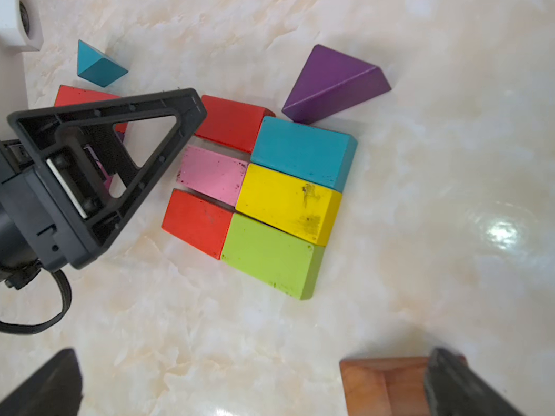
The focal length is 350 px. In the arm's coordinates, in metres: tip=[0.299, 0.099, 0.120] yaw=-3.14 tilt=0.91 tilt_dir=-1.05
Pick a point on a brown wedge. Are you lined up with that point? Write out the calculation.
Brown wedge: pixel (387, 405)
Going straight down, the gripper lands at: (367, 331)
Offset right in the image ≈ 0.014 m
Offset up in the image ≈ -0.023 m
Image right, in the arm's axes = (cos(yaw), sin(yaw)) = (cos(-3.14), sin(-3.14)) = (-1.000, -0.002)
Image up, in the arm's axes = (-sin(yaw), cos(yaw)) = (0.002, -1.000)
Move = offset right · image right + offset up · image up = 0.014 · (-1.000, -0.002) + (-0.023) · (0.002, -1.000) = (-0.014, 0.023) m
New position = tip + move = (0.299, 0.099) + (-0.014, 0.023) = (0.285, 0.122) m
Distance to move = √((-0.014)² + 0.023²) = 0.027 m
Lined up (within 0.02 m)? 0.027 ≥ 0.02, so no
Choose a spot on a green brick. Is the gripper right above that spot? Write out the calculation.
Green brick: pixel (271, 255)
Going straight down, the gripper lands at: (367, 331)
Offset right in the image ≈ -0.049 m
Offset up in the image ≈ 0.037 m
Image right, in the arm's axes = (cos(yaw), sin(yaw)) = (cos(-3.14), sin(-3.14)) = (-1.000, -0.002)
Image up, in the arm's axes = (-sin(yaw), cos(yaw)) = (0.002, -1.000)
Move = offset right · image right + offset up · image up = -0.049 · (-1.000, -0.002) + 0.037 · (0.002, -1.000) = (0.049, -0.037) m
New position = tip + move = (0.299, 0.099) + (0.049, -0.037) = (0.348, 0.062) m
Distance to move = √(0.049² + (-0.037)²) = 0.061 m
Lined up (within 0.02 m)? 0.061 ≥ 0.02, so no
